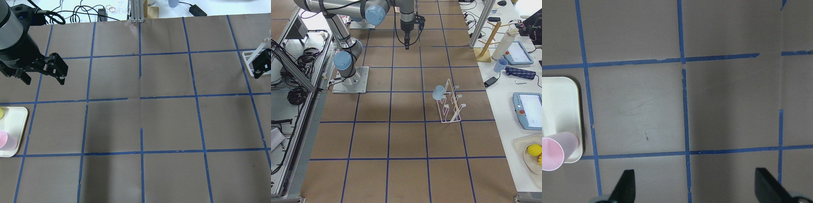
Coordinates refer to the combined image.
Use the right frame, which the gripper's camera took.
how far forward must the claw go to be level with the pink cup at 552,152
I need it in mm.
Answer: 293 mm in the pointing direction.
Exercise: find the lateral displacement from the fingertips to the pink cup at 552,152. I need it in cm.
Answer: About 31.6 cm left, I think.
